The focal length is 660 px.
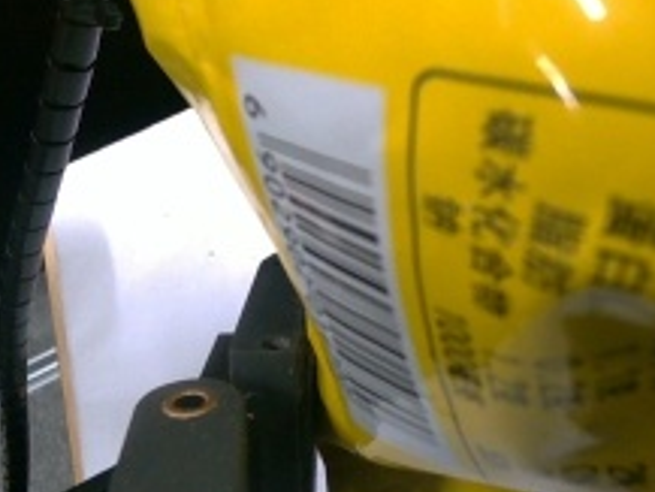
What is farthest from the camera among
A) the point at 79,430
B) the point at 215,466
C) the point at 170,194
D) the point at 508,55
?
the point at 170,194

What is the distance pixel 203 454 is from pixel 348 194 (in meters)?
0.032

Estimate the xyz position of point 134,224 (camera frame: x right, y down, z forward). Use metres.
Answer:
(-0.095, -0.010, 0.332)

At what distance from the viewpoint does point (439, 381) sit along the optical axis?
0.060 metres

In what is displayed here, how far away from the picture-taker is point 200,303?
280 mm

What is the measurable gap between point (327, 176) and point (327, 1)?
0.013 metres

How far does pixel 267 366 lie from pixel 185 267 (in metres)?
0.221

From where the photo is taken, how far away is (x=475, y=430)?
6.2 cm

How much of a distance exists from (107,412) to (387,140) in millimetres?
235

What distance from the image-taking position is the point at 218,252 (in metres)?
0.299

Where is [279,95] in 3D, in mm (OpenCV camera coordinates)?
(-4, -12, 51)

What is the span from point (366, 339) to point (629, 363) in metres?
0.024

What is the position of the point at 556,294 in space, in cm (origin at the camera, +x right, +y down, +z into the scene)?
(1.7, 0.4, 4.7)

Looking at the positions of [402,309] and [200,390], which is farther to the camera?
[200,390]

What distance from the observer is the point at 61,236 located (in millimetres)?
344

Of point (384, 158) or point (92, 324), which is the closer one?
point (384, 158)

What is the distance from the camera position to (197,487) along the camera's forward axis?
62 millimetres

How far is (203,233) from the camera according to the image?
1.020 ft

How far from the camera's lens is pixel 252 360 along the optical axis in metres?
0.084

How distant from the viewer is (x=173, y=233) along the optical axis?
0.318 metres

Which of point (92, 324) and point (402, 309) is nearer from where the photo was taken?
point (402, 309)

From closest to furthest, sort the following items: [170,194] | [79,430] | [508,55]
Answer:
[508,55] < [79,430] < [170,194]

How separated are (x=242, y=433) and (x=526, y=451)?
30 millimetres
